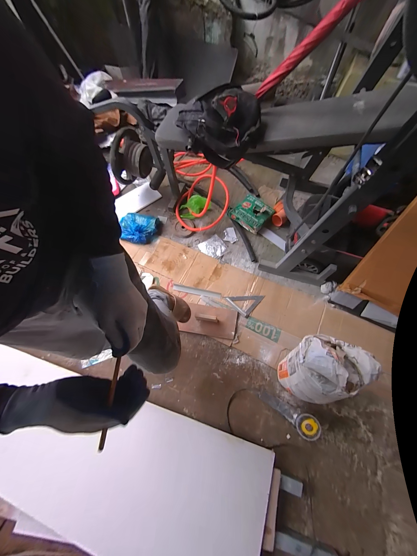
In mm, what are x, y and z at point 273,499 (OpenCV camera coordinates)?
(282, 961, 849)

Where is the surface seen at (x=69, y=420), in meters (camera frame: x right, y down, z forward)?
(-0.195, 0.199, 0.273)

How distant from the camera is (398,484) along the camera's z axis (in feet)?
3.141

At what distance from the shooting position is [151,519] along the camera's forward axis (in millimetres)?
1000

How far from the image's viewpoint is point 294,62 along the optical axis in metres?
0.781

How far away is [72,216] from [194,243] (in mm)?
1143

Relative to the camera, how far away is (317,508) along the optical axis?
0.909m

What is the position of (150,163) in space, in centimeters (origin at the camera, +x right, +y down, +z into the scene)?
(-39.8, -79.3, 135.0)

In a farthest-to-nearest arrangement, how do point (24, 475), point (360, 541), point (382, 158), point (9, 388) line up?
1. point (24, 475)
2. point (360, 541)
3. point (382, 158)
4. point (9, 388)

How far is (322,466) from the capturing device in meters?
0.983

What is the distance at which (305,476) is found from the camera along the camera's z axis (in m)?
0.951

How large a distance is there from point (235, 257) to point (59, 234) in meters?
1.158

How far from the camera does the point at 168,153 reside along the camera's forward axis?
121.6cm

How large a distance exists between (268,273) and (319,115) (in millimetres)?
846

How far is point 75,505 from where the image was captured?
1.002 meters

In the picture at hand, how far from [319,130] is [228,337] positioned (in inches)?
43.30

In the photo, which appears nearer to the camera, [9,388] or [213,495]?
[9,388]

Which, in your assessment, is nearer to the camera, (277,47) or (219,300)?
(219,300)

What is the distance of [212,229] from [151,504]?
169.9 cm

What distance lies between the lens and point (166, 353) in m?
0.534

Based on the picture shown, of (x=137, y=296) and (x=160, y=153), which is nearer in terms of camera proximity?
(x=137, y=296)

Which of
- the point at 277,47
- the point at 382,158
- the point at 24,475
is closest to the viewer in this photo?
the point at 382,158

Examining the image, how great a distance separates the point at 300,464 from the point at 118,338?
3.874ft
